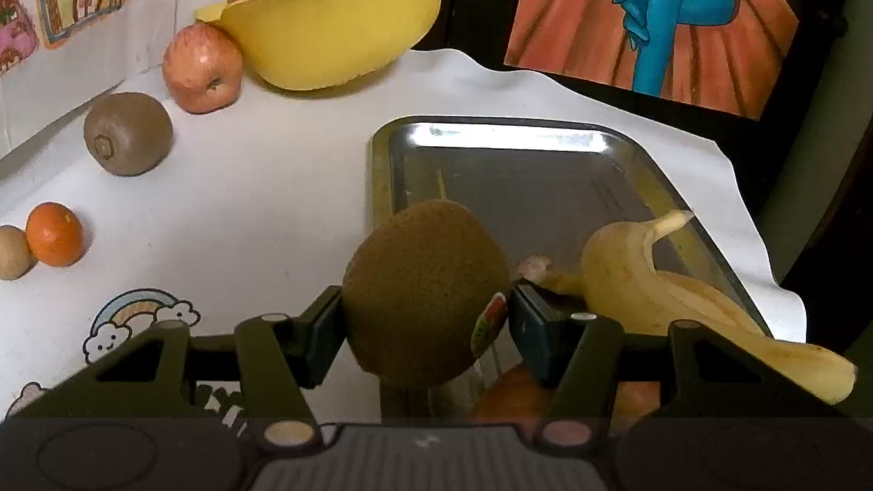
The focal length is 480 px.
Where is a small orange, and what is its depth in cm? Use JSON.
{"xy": [55, 235], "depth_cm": 17.6}
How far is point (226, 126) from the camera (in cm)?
32.4
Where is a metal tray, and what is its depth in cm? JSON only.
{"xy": [552, 147], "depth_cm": 35.2}
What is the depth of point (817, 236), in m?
0.736
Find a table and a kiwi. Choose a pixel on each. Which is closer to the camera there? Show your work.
Table: at (271, 186), depth ≈ 27.7 cm
Kiwi: at (426, 292), depth ≈ 12.8 cm
Compare the depths: 12.8 < 27.7
Closer to the camera: kiwi
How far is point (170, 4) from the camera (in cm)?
32.1
